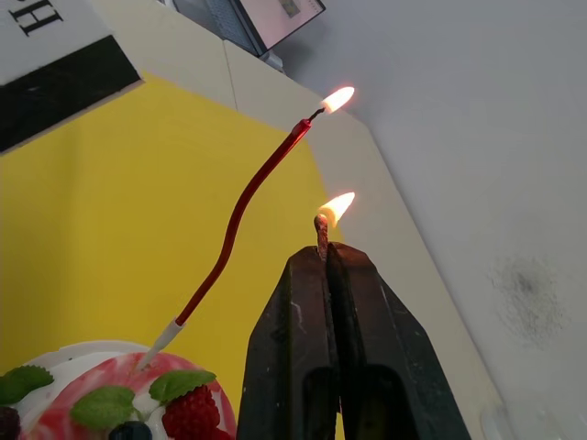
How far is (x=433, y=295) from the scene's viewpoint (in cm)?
56.5

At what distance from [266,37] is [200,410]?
1.080m

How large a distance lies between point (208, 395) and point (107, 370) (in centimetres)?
3.9

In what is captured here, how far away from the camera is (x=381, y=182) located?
681mm

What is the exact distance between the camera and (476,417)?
45.7cm

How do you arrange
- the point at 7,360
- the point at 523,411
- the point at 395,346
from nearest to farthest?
the point at 395,346, the point at 7,360, the point at 523,411

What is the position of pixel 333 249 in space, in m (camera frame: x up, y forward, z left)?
(-0.008, 0.090, -0.010)

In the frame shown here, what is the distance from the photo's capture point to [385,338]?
6.3 centimetres

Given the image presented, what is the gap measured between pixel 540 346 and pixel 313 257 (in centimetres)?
57.2

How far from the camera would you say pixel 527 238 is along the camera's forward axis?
0.549 meters

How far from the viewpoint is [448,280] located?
623mm

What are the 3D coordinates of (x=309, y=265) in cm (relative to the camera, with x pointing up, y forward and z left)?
(-1.1, 8.2, -0.3)

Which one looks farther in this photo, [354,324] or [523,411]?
[523,411]

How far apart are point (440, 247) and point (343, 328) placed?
0.633m

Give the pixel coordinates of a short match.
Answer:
[321,235]

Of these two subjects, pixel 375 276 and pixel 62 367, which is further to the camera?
pixel 62 367

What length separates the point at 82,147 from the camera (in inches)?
10.37

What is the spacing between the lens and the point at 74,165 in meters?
0.251
